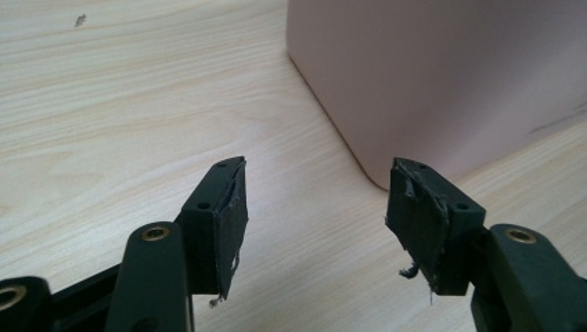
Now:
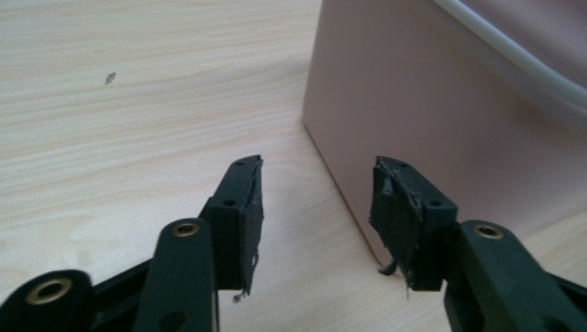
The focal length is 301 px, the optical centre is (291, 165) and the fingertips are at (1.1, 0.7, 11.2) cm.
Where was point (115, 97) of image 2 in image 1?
[87, 39]
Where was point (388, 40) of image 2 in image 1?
out of view
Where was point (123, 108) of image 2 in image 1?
[97, 49]
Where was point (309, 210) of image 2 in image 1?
[297, 136]
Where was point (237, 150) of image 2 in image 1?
[220, 83]
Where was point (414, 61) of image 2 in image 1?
out of view
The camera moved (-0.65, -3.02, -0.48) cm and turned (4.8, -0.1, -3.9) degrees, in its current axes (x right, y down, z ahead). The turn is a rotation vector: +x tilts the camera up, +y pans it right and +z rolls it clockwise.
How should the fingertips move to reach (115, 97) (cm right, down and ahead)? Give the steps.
Match in image 1: (87, 39)
Lens distortion: small
Corrected for the turn = (87, 39) rotated by (-4.8, 0.1, 3.9) degrees = (102, 55)
Shift in y = 55 - 97 = -42 px
Pixels from centre = 55 - 165 = -110 px
Depth = (focal length * move down - pixels from centre * move ahead) / shift = (301 * (-3.02) - (-110) * (-0.48)) / (-42) = (-909.02 - 52.8) / (-42) = -961.82 / (-42) = 22.9 cm
Right of the camera: about -13.6 cm
Down from the camera: about -5.2 cm
From the fingertips = (right, down, depth) - fingertips = (-13.6, -5.2, 22.9) - (1.1, 0.7, 11.2) = (-14.7, -5.9, 11.7) cm
If I closed now, would that point be between the fingertips? no
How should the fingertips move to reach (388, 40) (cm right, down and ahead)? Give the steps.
Match in image 1: out of view, so can't triangulate
Depth by eye: about 11.3 cm
Right of the camera = (x - centre x) * depth / focal length = (388 - 291) * 11.3 / 301 = 3.6 cm
Down from the camera = (y - centre y) * depth / focal length = (40 - 165) * 11.3 / 301 = -4.7 cm
From the fingertips = (right, down, depth) - fingertips = (3.6, -4.7, 11.3) - (1.1, 0.7, 11.2) = (2.5, -5.4, 0.1) cm
If I closed now, would that point be between the fingertips? no
